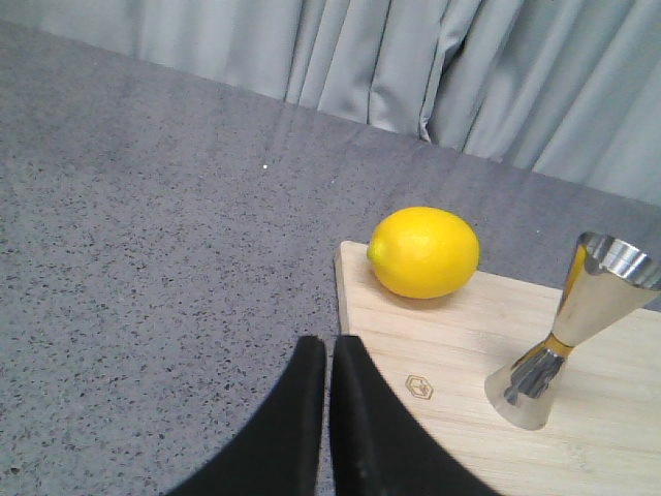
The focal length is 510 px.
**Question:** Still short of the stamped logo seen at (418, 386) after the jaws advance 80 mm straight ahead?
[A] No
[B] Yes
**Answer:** B

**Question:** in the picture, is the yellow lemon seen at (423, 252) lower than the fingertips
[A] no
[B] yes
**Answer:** A

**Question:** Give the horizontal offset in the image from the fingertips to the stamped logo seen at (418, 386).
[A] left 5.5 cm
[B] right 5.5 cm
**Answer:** B

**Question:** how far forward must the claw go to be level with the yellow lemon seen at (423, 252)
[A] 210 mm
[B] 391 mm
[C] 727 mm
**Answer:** A

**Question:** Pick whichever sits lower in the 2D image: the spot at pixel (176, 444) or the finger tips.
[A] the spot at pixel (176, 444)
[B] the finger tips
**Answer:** A

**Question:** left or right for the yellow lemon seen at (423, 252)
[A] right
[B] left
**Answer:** A

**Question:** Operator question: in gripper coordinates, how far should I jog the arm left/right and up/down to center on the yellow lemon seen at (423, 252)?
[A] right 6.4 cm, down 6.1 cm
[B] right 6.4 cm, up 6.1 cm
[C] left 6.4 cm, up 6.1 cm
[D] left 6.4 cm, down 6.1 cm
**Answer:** A

